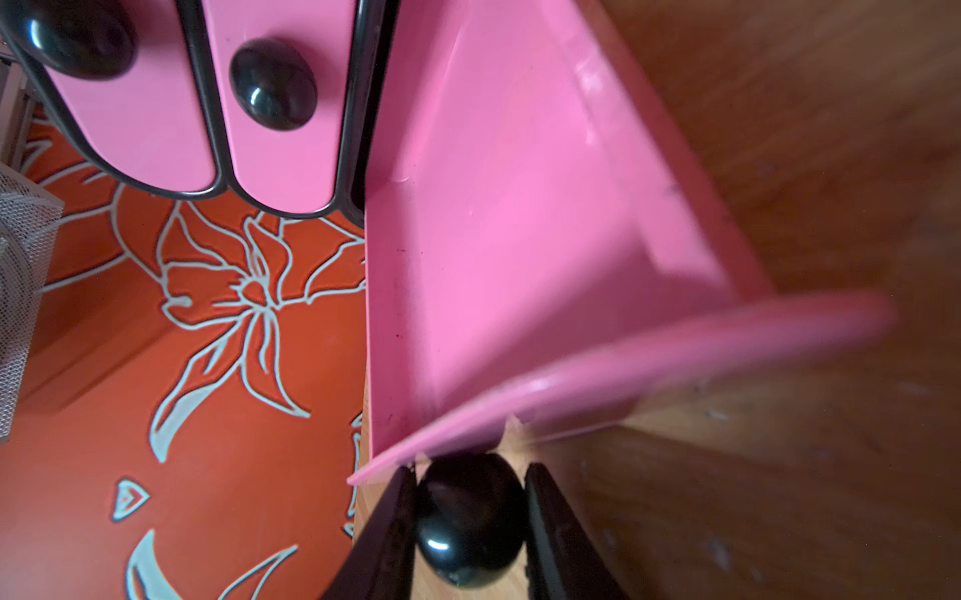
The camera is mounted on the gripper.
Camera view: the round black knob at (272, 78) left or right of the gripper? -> Left.
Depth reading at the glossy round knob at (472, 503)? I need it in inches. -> 3.2 inches.
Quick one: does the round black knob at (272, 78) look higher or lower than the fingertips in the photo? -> Higher.
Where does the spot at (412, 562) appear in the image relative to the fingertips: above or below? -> Below.
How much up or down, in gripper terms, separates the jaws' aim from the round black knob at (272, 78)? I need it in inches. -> 3.9 inches up.
